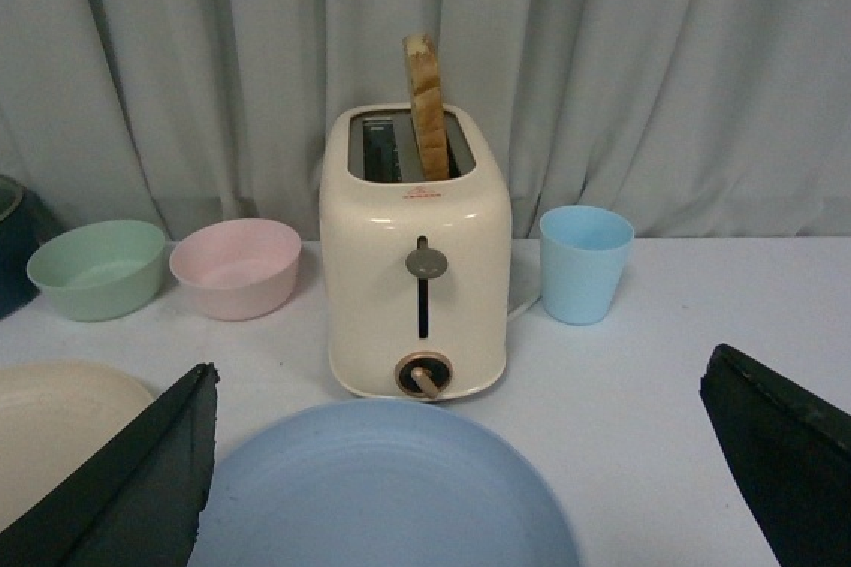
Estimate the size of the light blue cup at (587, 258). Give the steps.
Real size ≈ 10.0 cm
Edge pixels: (587, 207), (587, 323)
Apparent size = 323 - 207 = 116 px
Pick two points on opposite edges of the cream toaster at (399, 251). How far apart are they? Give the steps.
Real size ≈ 12.0 cm
Edge pixels: (322, 251), (509, 251)
Apparent size = 509 - 322 = 187 px
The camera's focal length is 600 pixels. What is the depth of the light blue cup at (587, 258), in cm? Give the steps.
Distance = focal length * real size / apparent size = 600 * 10.0 / 116 = 51.7 cm
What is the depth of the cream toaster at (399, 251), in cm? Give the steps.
Distance = focal length * real size / apparent size = 600 * 12.0 / 187 = 38.5 cm
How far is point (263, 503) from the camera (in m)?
0.36
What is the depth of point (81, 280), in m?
0.57
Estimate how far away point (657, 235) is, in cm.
62.2
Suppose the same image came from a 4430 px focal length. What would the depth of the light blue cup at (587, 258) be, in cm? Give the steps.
Distance = focal length * real size / apparent size = 4430 * 10.0 / 116 = 381.9 cm
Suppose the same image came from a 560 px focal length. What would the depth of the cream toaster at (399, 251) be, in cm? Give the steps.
Distance = focal length * real size / apparent size = 560 * 12.0 / 187 = 35.9 cm
